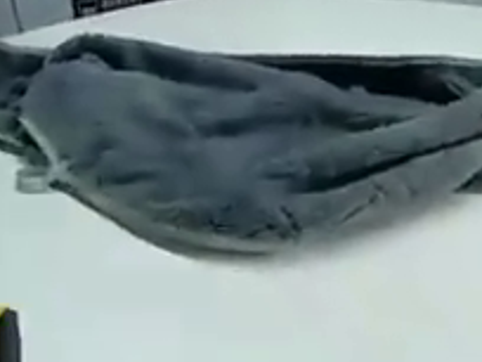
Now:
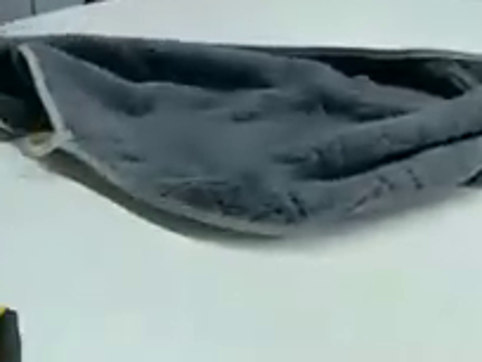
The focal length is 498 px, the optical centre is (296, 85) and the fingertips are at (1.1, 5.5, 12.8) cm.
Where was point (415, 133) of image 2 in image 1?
[407, 142]
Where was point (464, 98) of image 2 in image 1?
[459, 103]
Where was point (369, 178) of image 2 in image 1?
[363, 187]
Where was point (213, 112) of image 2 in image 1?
[208, 126]
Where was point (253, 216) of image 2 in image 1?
[246, 233]
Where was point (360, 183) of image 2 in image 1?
[353, 193]
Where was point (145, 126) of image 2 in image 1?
[139, 143]
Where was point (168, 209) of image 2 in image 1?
[160, 230]
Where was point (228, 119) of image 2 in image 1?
[221, 133]
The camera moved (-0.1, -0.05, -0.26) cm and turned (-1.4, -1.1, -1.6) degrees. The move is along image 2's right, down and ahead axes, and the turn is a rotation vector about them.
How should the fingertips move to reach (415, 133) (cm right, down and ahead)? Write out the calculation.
Same point in image 1: (407, 142)
Lens distortion: small
Corrected for the turn = (407, 142) rotated by (1.4, 1.1, 1.6) degrees = (415, 133)
Parallax in x = 415 - 415 = 0 px, too small to triangulate
Estimated depth ≈ 30.3 cm
Right of the camera ≈ 7.4 cm
Down from the camera ≈ 3.0 cm
From the fingertips = (right, down, depth) - fingertips = (7.4, 3.0, 30.3) - (1.1, 5.5, 12.8) = (6.3, -2.5, 17.5) cm
Between the fingers? no
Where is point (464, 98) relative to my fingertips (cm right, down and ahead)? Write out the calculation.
Same point in image 1: (459, 103)
Lens distortion: small
Corrected for the turn = (459, 103) rotated by (1.4, 1.1, 1.6) degrees = (469, 96)
Parallax in x = 469 - 464 = 5 px, too small to triangulate
Estimated depth ≈ 33.3 cm
Right of the camera ≈ 11.7 cm
Down from the camera ≈ 0.9 cm
From the fingertips = (right, down, depth) - fingertips = (11.7, 0.9, 33.3) - (1.1, 5.5, 12.8) = (10.6, -4.6, 20.5) cm
Between the fingers? no
